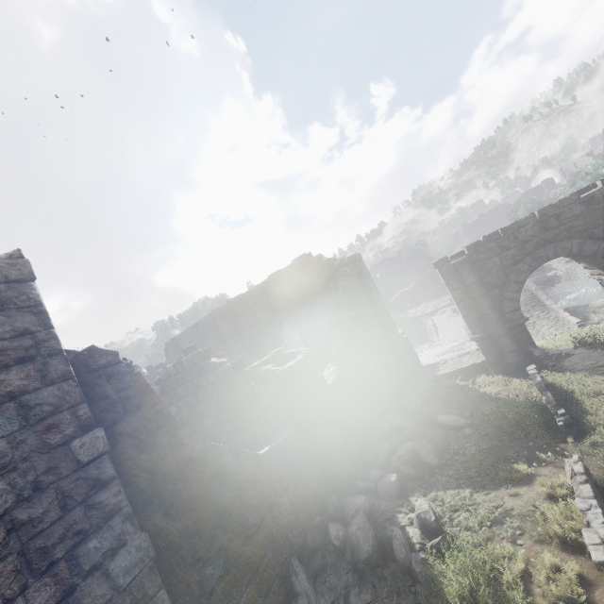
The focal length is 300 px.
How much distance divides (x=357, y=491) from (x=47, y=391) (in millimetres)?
6439

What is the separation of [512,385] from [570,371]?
6.64ft

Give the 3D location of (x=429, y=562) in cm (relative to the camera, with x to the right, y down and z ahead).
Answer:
(213, 432, 502)

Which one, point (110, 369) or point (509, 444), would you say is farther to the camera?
point (509, 444)

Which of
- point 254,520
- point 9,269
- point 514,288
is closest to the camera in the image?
point 9,269

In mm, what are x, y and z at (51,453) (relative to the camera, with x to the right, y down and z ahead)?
(-2906, 1756, 3502)

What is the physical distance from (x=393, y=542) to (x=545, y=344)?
13.8 m

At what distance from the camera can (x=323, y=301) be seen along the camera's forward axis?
1781 centimetres

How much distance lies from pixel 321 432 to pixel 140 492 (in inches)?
168

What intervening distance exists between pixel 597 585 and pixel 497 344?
411 inches

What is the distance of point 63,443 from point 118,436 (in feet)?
2.55

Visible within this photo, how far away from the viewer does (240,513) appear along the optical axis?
17.3 ft

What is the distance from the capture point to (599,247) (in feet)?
37.2

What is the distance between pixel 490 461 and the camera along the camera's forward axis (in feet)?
23.1

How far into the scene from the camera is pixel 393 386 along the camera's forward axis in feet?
44.7

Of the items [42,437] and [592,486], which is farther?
[592,486]

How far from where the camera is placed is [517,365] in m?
12.5

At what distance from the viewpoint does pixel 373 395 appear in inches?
461

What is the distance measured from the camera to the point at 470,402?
36.7 feet

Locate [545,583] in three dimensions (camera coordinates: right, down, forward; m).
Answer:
(3.20, 3.71, 3.98)

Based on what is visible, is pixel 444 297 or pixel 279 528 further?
pixel 444 297

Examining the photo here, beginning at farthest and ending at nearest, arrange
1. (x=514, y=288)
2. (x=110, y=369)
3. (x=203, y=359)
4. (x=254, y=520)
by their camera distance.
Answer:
(x=514, y=288), (x=203, y=359), (x=254, y=520), (x=110, y=369)

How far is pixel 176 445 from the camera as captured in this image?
16.3ft
